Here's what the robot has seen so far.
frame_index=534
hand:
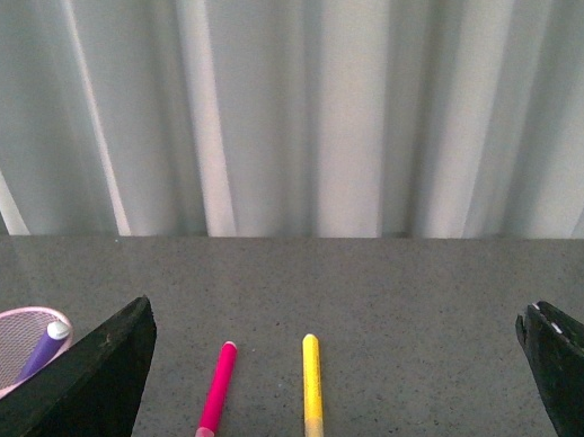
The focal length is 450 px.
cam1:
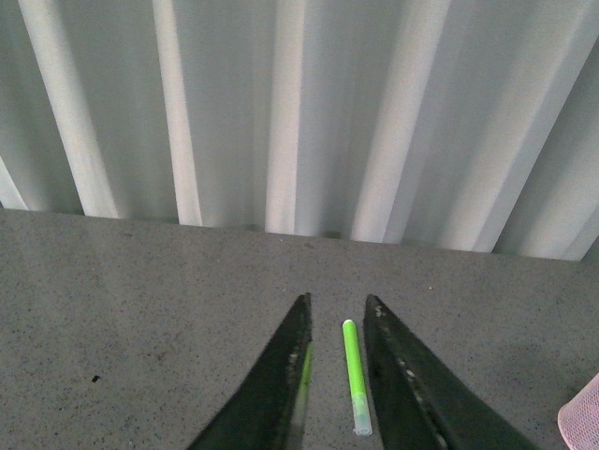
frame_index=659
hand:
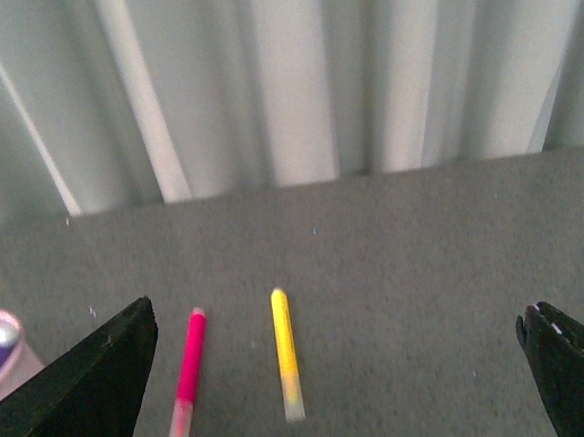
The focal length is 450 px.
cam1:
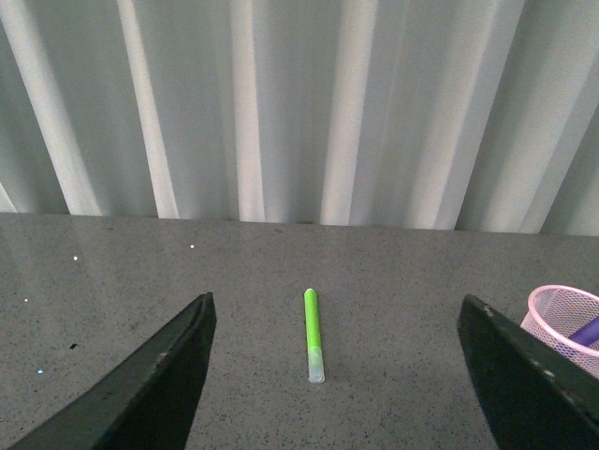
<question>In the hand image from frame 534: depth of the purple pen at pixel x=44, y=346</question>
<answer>34cm</answer>
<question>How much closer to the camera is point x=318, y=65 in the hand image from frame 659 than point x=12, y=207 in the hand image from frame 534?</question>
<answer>10cm</answer>
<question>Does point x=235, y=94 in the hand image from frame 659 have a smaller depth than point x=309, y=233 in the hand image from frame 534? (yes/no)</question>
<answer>Yes</answer>
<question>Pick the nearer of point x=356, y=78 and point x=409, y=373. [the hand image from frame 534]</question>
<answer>Point x=409, y=373</answer>
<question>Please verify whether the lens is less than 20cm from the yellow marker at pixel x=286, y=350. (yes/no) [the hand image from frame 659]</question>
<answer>No</answer>
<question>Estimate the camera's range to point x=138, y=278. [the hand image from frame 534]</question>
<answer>57cm</answer>
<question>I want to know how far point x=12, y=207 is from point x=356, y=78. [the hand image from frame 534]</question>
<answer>51cm</answer>
